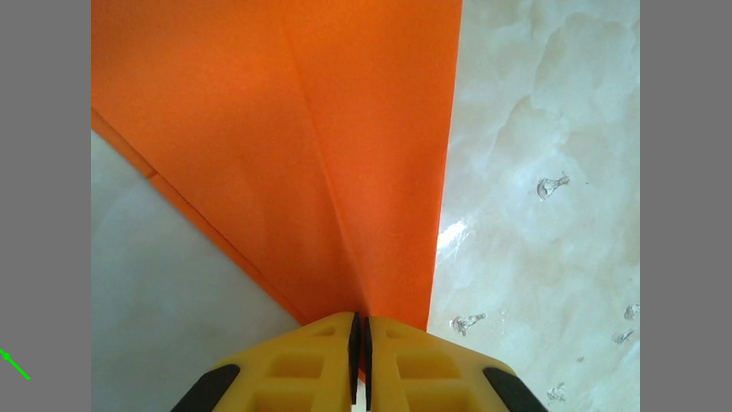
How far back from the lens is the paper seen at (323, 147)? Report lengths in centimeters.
8.6 centimeters

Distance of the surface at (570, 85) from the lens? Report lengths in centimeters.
11.1 centimeters

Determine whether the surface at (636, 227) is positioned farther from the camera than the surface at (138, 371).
Yes

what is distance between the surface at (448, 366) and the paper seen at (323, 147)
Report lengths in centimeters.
5.8 centimeters

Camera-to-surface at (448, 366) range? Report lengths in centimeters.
6.9 centimeters

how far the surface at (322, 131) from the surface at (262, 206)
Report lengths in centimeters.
2.4 centimeters

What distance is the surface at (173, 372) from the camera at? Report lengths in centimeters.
8.0 centimeters

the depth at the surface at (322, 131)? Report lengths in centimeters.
8.5 centimeters

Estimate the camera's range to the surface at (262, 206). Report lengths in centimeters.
8.1 centimeters

